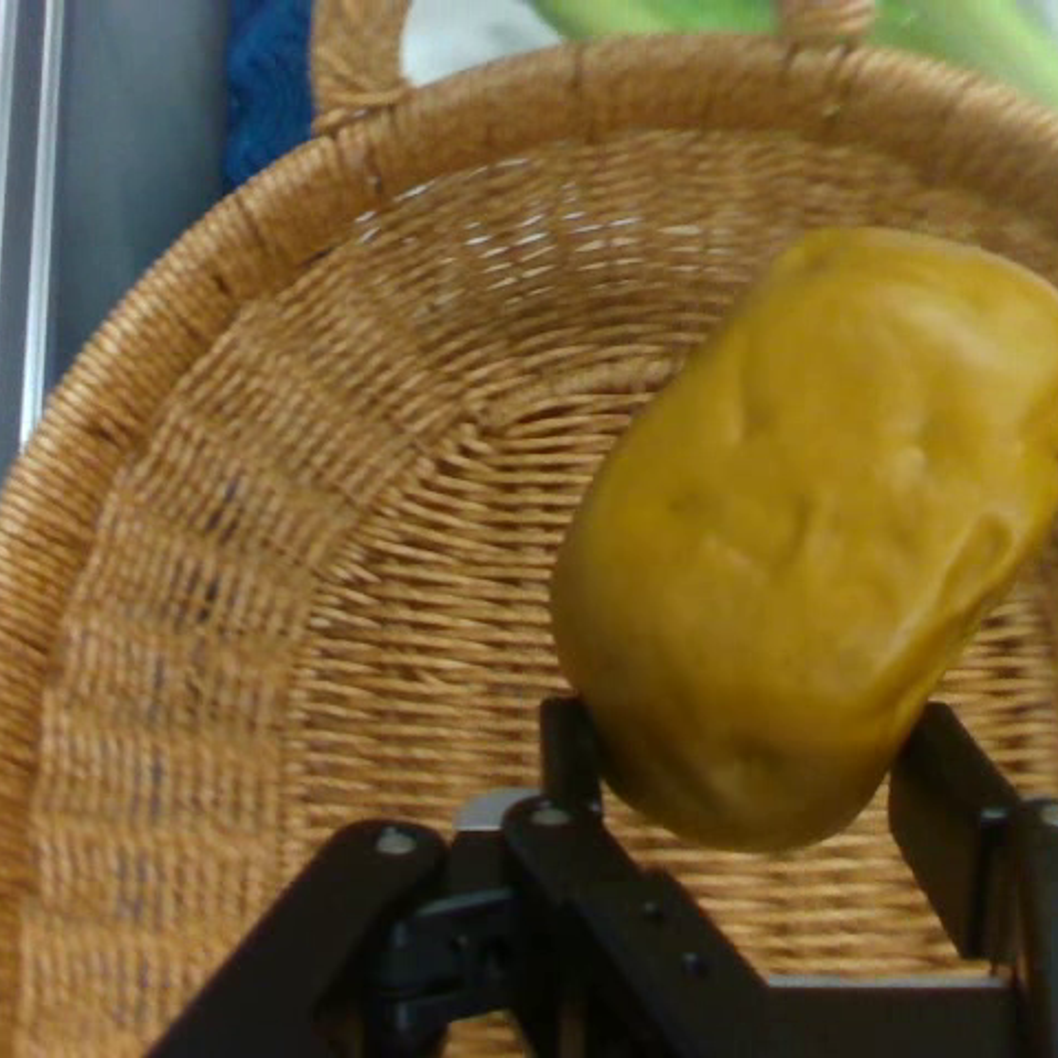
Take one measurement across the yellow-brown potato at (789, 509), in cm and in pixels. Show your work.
Physical span ≈ 4.6 cm
Edge pixels: (644, 411), (970, 632)
Span in the image = √((970 − 644)² + (632 − 411)²) = 394 px
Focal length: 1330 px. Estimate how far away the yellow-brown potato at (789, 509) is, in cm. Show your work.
Depth = focal length × physical span / span in the image = 1330 × 4.6 / 394 = 15.5 cm
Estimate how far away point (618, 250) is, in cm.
31.8
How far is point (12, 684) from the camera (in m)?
0.28
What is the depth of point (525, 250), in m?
0.32
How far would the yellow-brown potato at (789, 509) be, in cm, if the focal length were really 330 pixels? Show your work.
Depth = focal length × physical span / span in the image = 330 × 4.6 / 394 = 3.9 cm
